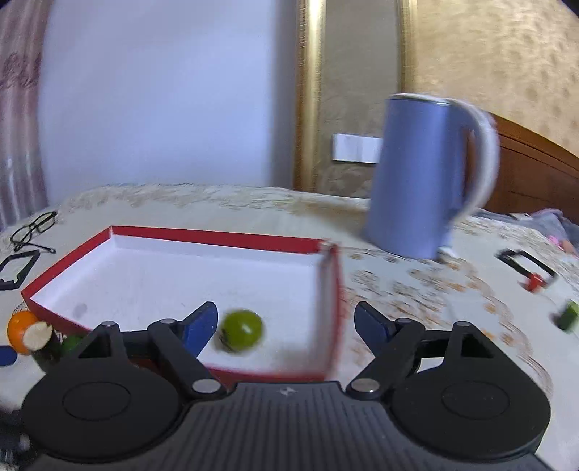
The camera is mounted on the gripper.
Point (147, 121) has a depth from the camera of eighty-five centimetres.
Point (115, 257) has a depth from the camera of thirty-two centimetres.
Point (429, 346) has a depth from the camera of eight centimetres.
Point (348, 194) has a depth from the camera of ninety centimetres.
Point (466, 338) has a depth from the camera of seven centimetres.
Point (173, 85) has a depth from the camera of eighty centimetres.
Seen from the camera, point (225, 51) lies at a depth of seventy-six centimetres.
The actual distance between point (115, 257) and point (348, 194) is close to seventy-six centimetres.
